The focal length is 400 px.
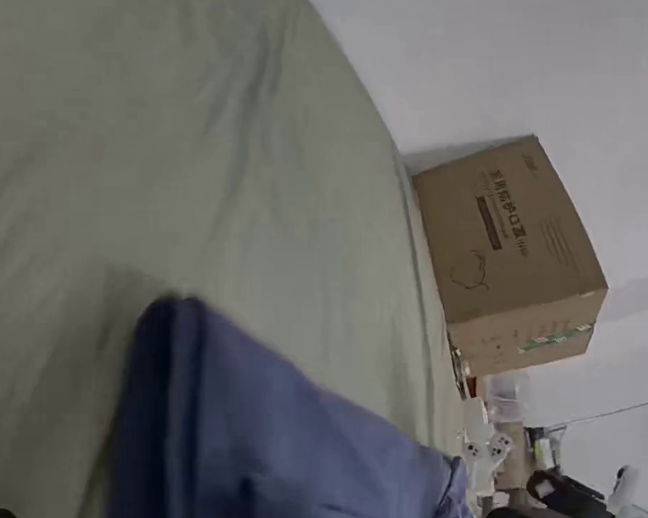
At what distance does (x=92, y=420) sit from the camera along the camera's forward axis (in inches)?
4.18

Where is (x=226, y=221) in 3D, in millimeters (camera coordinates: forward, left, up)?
(216, 53, 21)

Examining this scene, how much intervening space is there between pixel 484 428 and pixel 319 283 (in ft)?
3.254

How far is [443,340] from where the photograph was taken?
941 mm

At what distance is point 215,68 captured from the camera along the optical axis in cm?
26.4

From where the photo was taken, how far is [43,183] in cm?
11.7

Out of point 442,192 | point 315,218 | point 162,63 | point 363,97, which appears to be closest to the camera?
point 162,63

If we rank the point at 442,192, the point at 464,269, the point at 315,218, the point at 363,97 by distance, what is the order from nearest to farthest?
the point at 315,218
the point at 363,97
the point at 464,269
the point at 442,192

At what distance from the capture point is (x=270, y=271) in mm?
244

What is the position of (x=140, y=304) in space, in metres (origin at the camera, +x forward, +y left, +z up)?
(0.143, 0.070, -0.016)

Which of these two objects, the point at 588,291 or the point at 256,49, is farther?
the point at 588,291

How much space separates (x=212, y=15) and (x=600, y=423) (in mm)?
3386

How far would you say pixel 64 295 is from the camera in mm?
113

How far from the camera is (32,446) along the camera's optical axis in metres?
0.084

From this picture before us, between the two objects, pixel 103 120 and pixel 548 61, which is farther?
pixel 548 61

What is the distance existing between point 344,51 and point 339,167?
2.464 feet

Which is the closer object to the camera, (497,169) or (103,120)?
(103,120)

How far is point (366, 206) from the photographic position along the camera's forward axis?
0.537 metres

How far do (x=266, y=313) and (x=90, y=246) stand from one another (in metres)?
0.114

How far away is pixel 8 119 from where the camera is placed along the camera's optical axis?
4.25 inches

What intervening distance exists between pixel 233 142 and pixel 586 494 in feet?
1.828

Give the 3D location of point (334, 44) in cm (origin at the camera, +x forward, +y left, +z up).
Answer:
(89.6, -4.2, 51.6)

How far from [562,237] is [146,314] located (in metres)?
1.229
